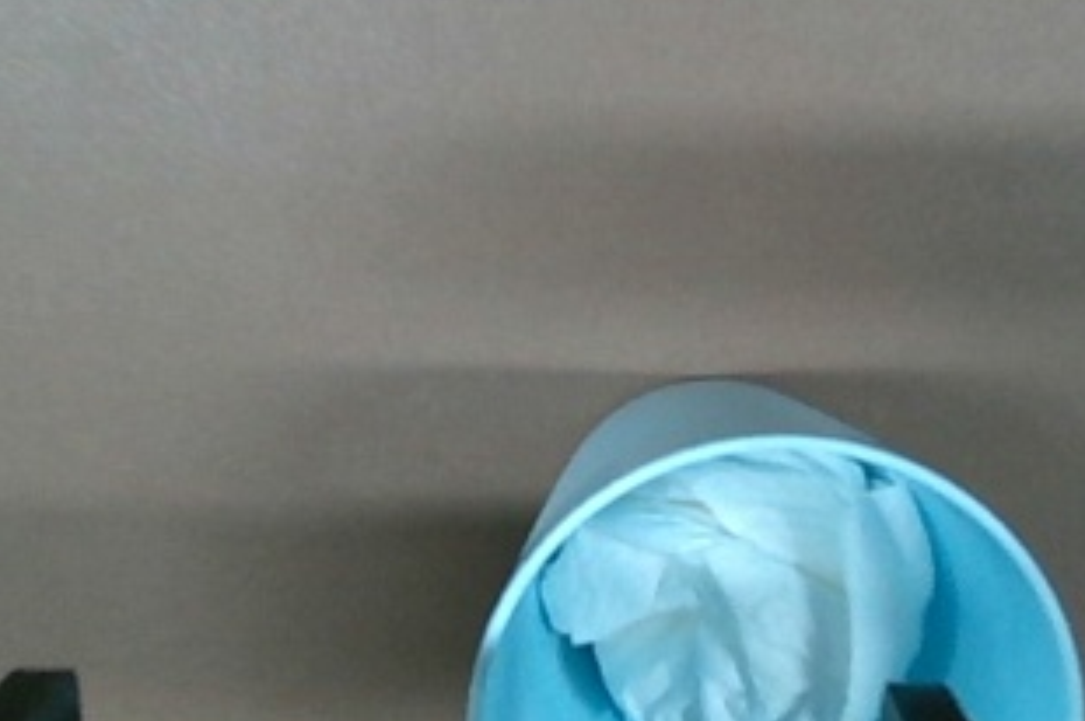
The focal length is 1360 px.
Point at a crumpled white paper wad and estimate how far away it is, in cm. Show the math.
Pixel: (750, 617)
Endpoints: (627, 719), (911, 503)
Apparent size = √((911 − 627)² + (719 − 503)²) = 357 px
Real size ≈ 5.5 cm
Distance = focal length × real size ÷ apparent size = 1360 × 5.5 ÷ 357 = 21.0 cm
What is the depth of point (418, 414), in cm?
24.8
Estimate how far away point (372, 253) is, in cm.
24.5
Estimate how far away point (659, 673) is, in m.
0.209
